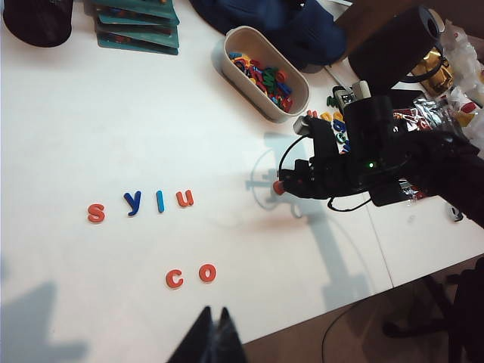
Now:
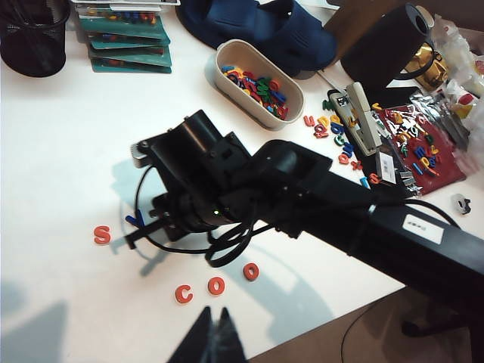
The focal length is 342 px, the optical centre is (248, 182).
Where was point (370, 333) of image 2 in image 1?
[352, 331]
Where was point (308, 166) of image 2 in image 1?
moved
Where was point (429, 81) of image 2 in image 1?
[433, 86]
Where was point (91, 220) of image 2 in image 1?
[87, 197]
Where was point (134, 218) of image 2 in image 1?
[130, 199]
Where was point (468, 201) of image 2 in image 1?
hidden
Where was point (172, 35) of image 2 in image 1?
[182, 16]
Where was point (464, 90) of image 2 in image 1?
[468, 98]
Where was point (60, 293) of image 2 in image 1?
[49, 268]
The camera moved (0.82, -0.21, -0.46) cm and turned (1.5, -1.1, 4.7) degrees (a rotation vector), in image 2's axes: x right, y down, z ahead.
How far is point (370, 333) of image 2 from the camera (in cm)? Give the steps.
Match in image 1: (352, 331)
Lens distortion: small
Without the rotation = (352, 331) rotated by (-1.5, 1.1, -4.7) degrees = (373, 333)
Disparity in x = 373 - 370 = 3 px, too small to triangulate
Depth by eye ≈ 143.7 cm
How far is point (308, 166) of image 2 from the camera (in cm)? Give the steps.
Match in image 1: it moved, so can't triangulate
Depth by eye ≈ 28.4 cm
